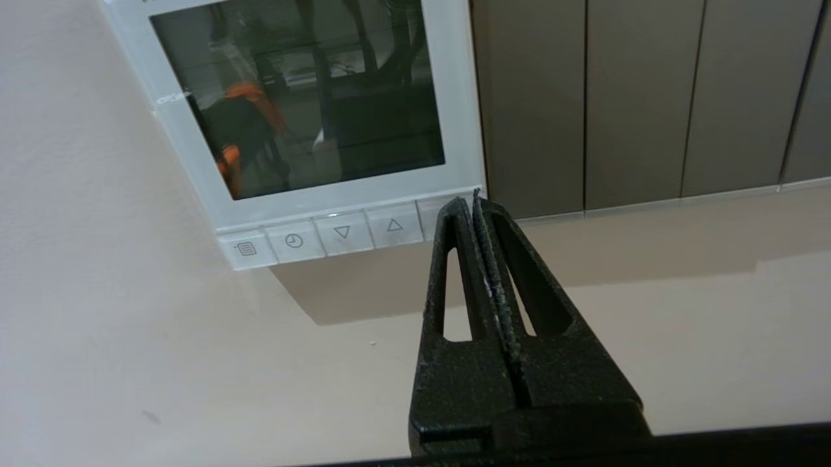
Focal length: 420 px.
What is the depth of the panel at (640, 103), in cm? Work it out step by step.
Physical span ≈ 2.8 cm
Endpoints: (587, 103), (691, 104)
Apparent span = √((691 - 587)² + (104 - 103)²) = 104 px
Distance = focal length × physical span / apparent span = 420 × 2.8 / 104 = 11.3 cm
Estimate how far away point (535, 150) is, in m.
0.12
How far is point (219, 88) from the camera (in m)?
0.10
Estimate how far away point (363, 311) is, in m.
0.17
